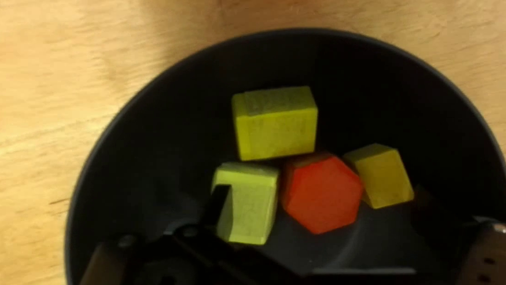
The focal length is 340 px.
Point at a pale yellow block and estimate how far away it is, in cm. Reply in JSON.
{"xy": [376, 161], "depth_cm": 16.1}
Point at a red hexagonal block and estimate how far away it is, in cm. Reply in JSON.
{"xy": [323, 187], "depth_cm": 15.7}
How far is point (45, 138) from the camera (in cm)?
17.4
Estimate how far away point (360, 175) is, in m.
0.163
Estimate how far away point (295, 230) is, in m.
0.192
